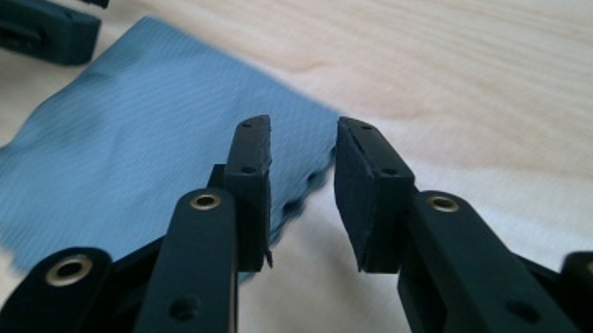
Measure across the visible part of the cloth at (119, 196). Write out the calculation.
Physical span ≈ 12.3 cm
Opposite edges: (25, 269), (272, 79)
Apparent span = √((272 − 25)² + (269 − 79)²) = 312 px
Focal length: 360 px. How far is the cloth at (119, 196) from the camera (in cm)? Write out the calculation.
Distance from the camera = focal length × physical span / apparent span = 360 × 12.3 / 312 = 14.2 cm
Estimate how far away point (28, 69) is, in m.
0.20
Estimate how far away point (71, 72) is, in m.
0.19
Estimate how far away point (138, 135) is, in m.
0.15
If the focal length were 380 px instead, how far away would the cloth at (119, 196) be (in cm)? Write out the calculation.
Distance from the camera = focal length × physical span / apparent span = 380 × 12.3 / 312 = 15.0 cm
